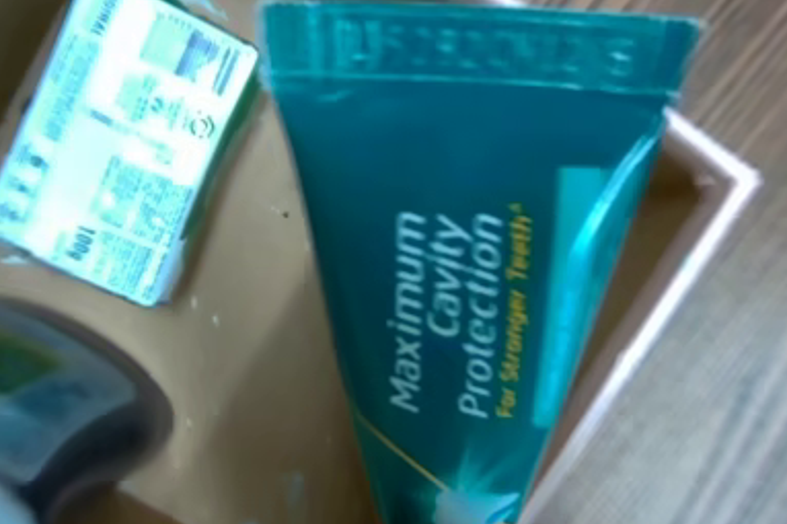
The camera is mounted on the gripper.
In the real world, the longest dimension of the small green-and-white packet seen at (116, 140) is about 8.7 cm.
